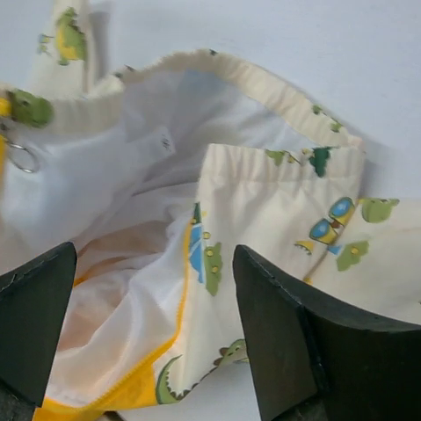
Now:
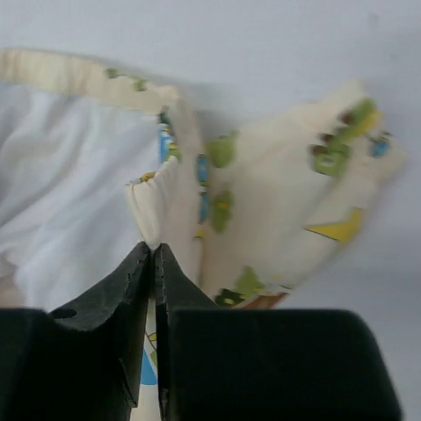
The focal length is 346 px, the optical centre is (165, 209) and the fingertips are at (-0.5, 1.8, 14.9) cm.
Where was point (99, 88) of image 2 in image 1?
[299, 116]
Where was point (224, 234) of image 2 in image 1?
[345, 272]
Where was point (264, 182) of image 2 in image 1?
[402, 250]
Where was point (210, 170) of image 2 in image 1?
[353, 215]
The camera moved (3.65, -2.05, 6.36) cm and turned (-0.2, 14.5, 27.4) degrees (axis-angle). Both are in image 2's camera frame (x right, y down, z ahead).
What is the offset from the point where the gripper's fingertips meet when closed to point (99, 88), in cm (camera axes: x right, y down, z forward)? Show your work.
In image 1: (299, 116)
Lens distortion: small
Without the rotation = (299, 116) rotated by (0.2, -14.5, -27.4) degrees = (154, 90)
Shift in x = 154 − 99 = 55 px
Pixels from centre = 154 − 165 = -11 px
Depth = (focal length × move right − pixels from centre × move ahead) ÷ shift = (346 × 3.65 − (-11) × 6.36) ÷ 55 = (1262.9 − (-69.96)) ÷ 55 = 1332.86 ÷ 55 = 24.2 cm
Right of the camera = (x − centre x) × depth ÷ focal length = (99 − 165) × 24.2 ÷ 346 = -4.6 cm
Down from the camera = (y − centre y) × depth ÷ focal length = (88 − 209) × 24.2 ÷ 346 = -8.5 cm
Offset = (right, down, depth) − fingertips = (-4.6, -8.5, 24.2) − (-0.5, 1.8, 14.9) = (-4.1, -10.3, 9.3) cm
Is that point where the fingertips would close? no
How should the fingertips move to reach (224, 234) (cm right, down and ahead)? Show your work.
In image 1: (345, 272)
Lens distortion: small
Without the rotation = (345, 272) rotated by (0.2, -14.5, -27.4) degrees = (255, 203)
Shift in x = 255 − 224 = 31 px
Pixels from centre = 255 − 165 = 90 px
Depth = (focal length × move right − pixels from centre × move ahead) ÷ shift = (346 × 3.65 − 90 × 6.36) ÷ 31 = (1262.9 − 572.4) ÷ 31 = 690.5 ÷ 31 = 22.3 cm
Right of the camera = (x − centre x) × depth ÷ focal length = (224 − 165) × 22.3 ÷ 346 = 3.8 cm
Down from the camera = (y − centre y) × depth ÷ focal length = (234 − 209) × 22.3 ÷ 346 = 1.6 cm
Offset = (right, down, depth) − fingertips = (3.8, 1.6, 22.3) − (-0.5, 1.8, 14.9) = (4.3, -0.2, 7.4) cm
Is that point where the fingertips would close? no
